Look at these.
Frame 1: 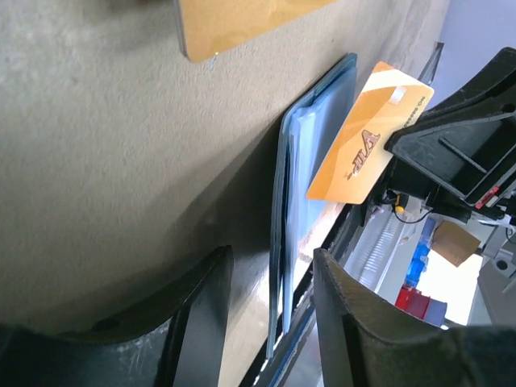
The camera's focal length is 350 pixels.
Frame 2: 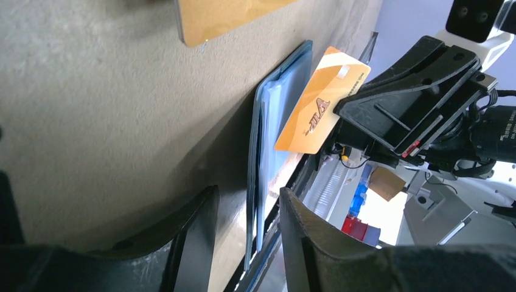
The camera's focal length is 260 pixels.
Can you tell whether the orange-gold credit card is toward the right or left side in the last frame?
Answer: Right
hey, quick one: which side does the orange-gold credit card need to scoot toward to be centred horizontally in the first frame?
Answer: Left
